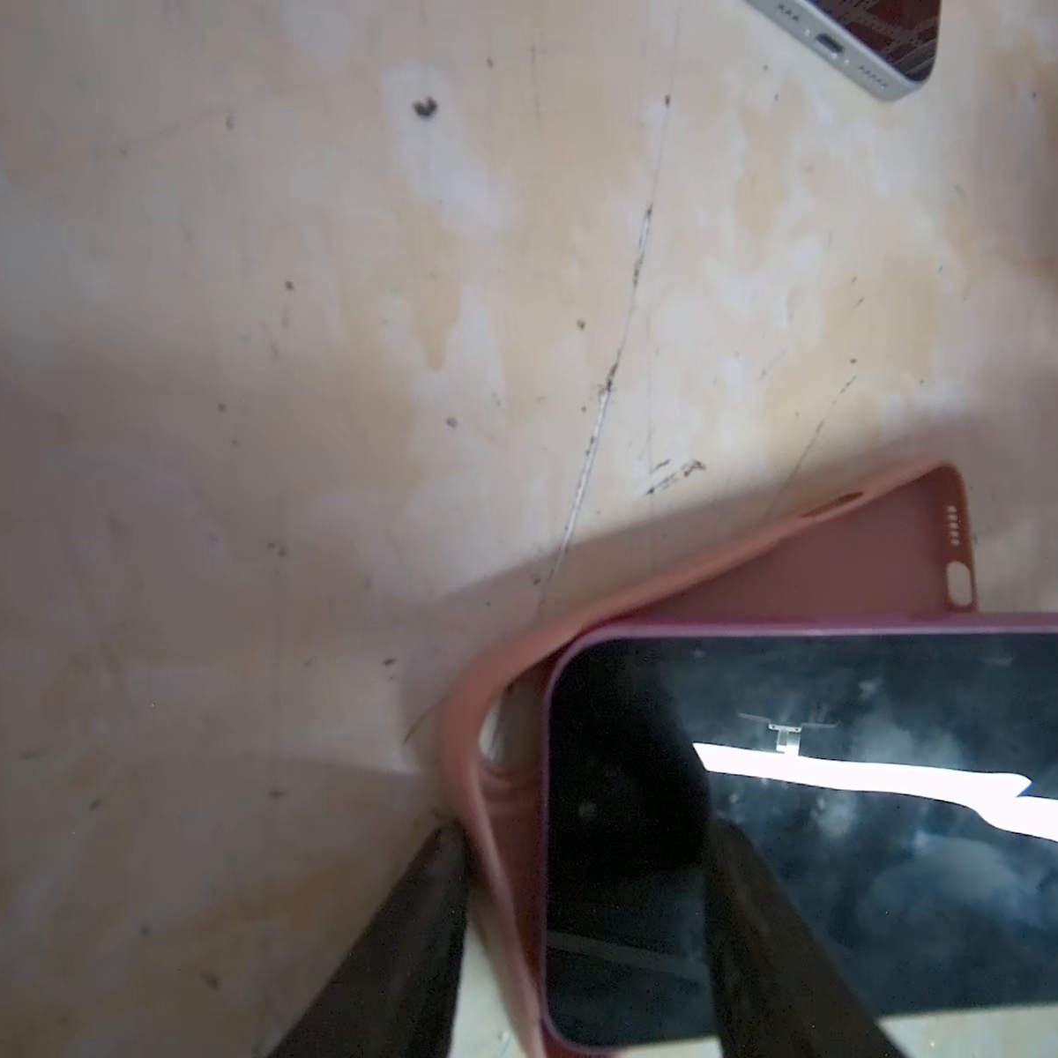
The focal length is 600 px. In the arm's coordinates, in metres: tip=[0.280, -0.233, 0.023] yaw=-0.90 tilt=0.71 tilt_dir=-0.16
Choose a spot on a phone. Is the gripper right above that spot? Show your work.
Phone: pixel (878, 38)
Spot straight below the gripper: (578, 864)
Offset right in the image ≈ 0.080 m
Offset up in the image ≈ 0.154 m
Image right, in the arm's axes = (cos(yaw), sin(yaw)) = (cos(-0.90), sin(-0.90)) = (0.622, -0.783)
Image up, in the arm's axes = (-sin(yaw), cos(yaw)) = (0.783, 0.622)
Move = offset right * image right + offset up * image up = 0.080 * (0.622, -0.783) + 0.154 * (0.783, 0.622) = (0.170, 0.033) m
New position = tip + move = (0.280, -0.233) + (0.170, 0.033) = (0.450, -0.200) m
Distance to move = sqrt(0.170^2 + 0.033^2) = 0.173 m
Lined up (within 0.02 m)? 0.173 >= 0.02, so no
